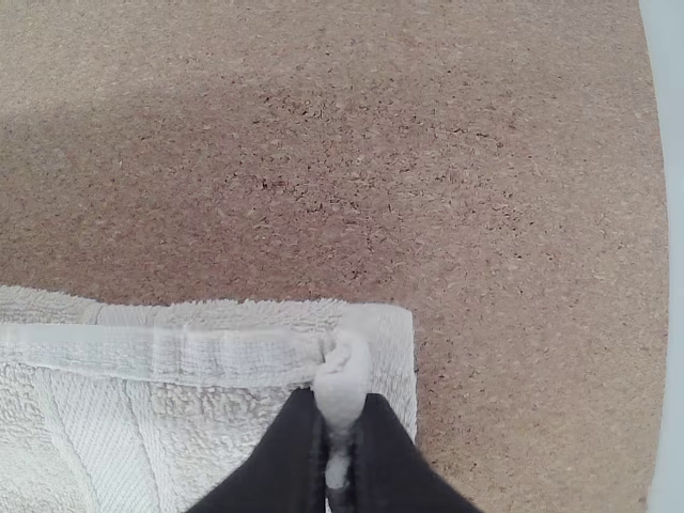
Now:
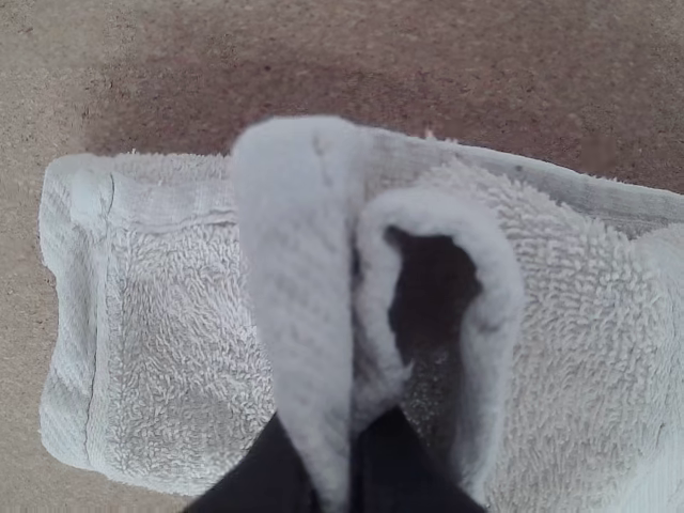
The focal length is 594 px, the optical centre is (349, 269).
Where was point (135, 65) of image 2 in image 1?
out of view
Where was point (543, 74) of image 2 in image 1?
[37, 124]
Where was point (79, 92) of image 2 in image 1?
out of view
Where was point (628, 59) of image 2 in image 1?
[112, 83]
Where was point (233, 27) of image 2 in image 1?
out of view
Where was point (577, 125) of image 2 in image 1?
[59, 159]
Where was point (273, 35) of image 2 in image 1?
out of view
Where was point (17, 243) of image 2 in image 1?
out of view
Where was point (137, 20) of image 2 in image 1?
out of view
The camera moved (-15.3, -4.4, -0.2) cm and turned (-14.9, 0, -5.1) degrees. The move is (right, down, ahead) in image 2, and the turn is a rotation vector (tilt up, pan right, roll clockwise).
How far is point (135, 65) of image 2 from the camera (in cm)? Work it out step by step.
Match in image 1: out of view, so can't triangulate
Estimated depth ~ 14.8 cm
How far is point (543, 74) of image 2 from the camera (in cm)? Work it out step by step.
Match in image 1: (37, 124)
Lens distortion: too large to triangulate
Estimated depth ~ 15.0 cm
